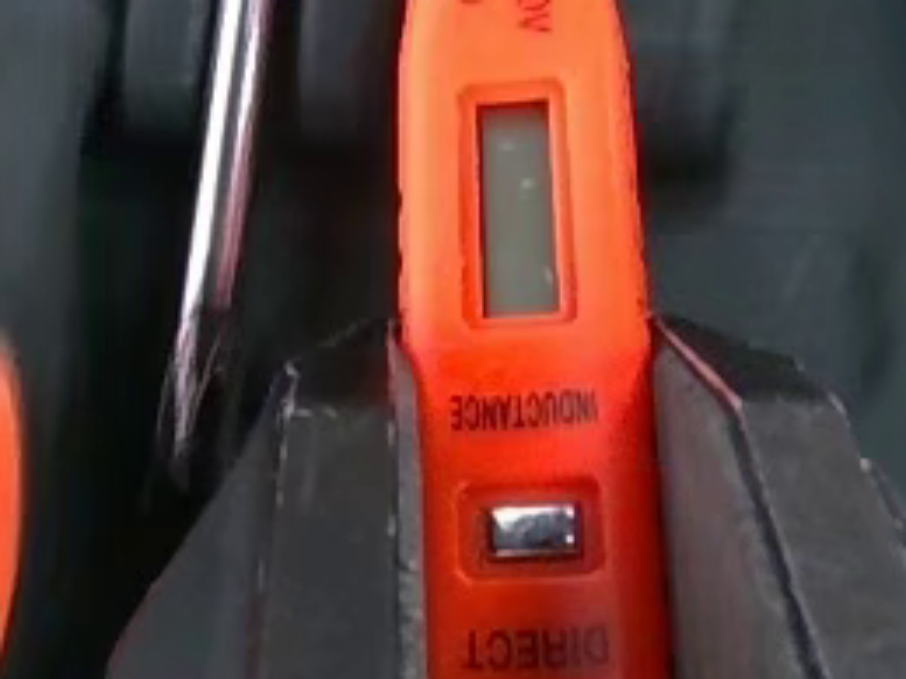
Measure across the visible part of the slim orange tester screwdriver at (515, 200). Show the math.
Actual size: about 1.6 cm
Opposite edges: (401, 206), (635, 194)
Apparent size = sqrt((635 - 401)^2 + (206 - 194)^2) = 234 px
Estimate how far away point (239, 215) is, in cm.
11.6
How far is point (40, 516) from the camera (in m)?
0.100
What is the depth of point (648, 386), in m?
0.091
